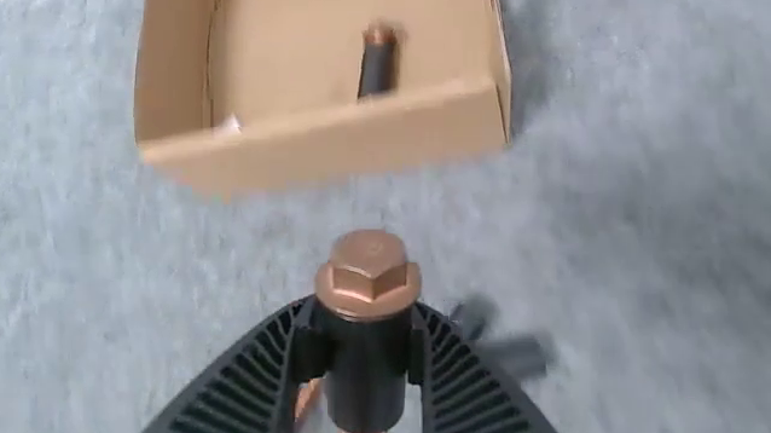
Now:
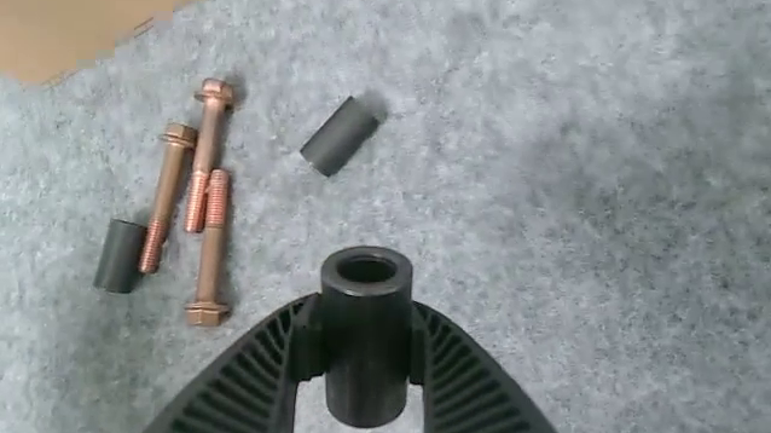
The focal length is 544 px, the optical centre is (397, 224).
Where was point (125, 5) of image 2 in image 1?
[327, 169]
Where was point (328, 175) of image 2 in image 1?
hidden
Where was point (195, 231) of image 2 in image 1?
hidden
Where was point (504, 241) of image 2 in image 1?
out of view
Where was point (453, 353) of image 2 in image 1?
on the gripper
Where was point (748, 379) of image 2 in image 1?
out of view
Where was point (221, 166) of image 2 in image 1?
hidden
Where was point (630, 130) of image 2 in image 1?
out of view
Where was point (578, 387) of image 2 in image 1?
out of view
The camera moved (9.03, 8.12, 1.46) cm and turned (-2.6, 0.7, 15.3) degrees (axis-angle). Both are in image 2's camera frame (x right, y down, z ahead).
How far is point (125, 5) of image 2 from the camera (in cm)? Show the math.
Match in image 1: (327, 169)
Lens distortion: small
Corrected for the turn = (327, 169) rotated by (2.6, -0.7, -15.3) degrees = (305, 166)
Shift in x = 305 - 125 = 180 px
Pixels from centre = 305 - 397 = -92 px
Depth = (focal length · move right - pixels from centre · move ahead) / shift = (544 · 9.03 - (-92) · 1.46) / 180 = (4912.32 - (-134.32)) / 180 = 5046.64 / 180 = 28.0 cm
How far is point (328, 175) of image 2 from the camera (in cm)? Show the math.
Match in image 1: hidden, so can't triangulate
Depth by eye ≈ 24.5 cm
